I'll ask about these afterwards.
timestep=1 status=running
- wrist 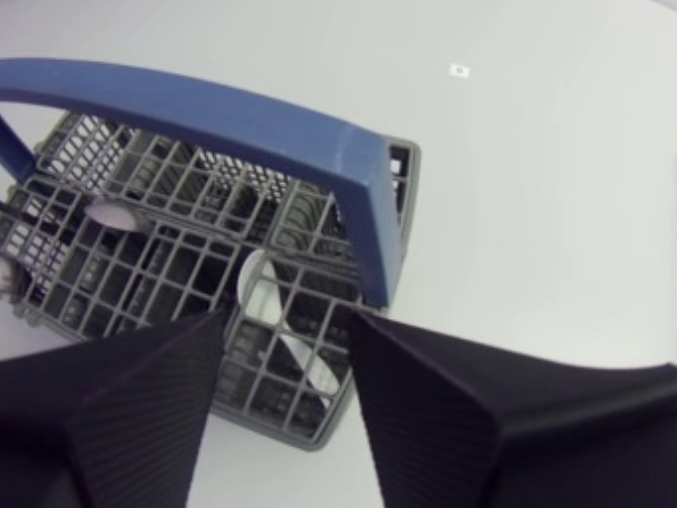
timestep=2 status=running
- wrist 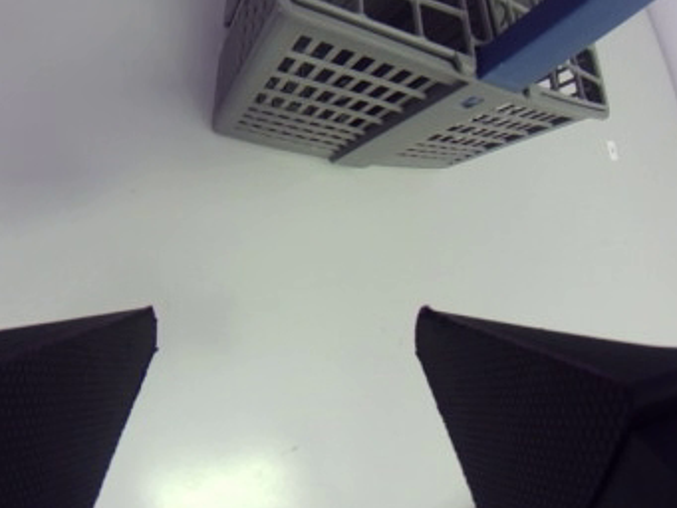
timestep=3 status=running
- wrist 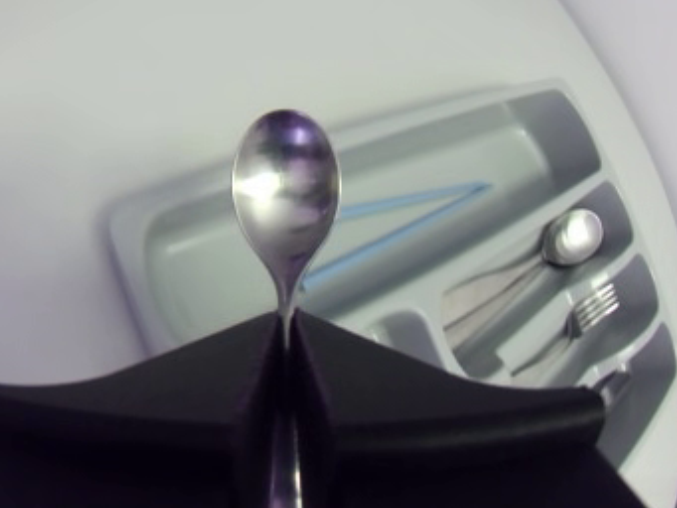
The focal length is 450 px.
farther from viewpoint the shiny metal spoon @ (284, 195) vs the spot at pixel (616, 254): The spot at pixel (616, 254).
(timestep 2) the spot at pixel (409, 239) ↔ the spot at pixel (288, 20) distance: 166 mm.
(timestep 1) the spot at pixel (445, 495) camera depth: 72 mm.
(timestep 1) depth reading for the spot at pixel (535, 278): 307 mm.
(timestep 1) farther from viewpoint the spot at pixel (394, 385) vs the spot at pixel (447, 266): The spot at pixel (447, 266).
